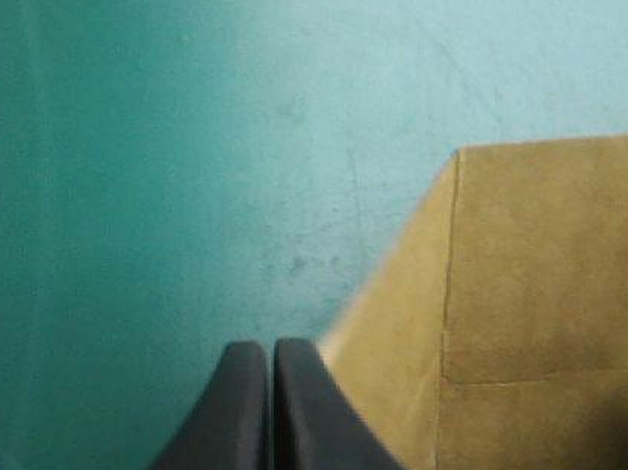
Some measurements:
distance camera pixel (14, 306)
Looks like 33.9 cm.
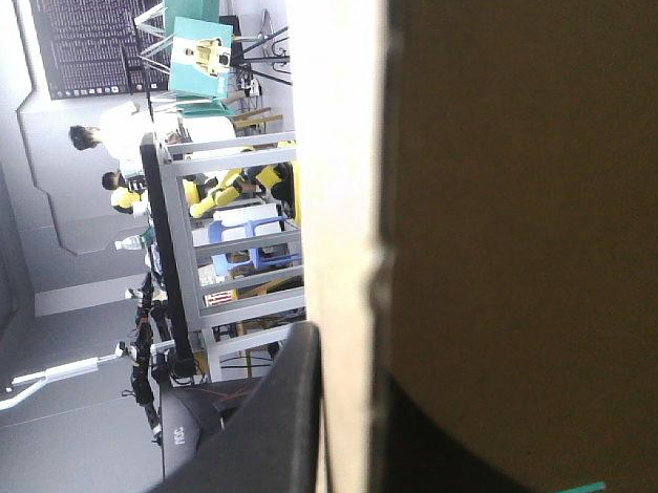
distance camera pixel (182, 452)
Looks like 133.9 cm.
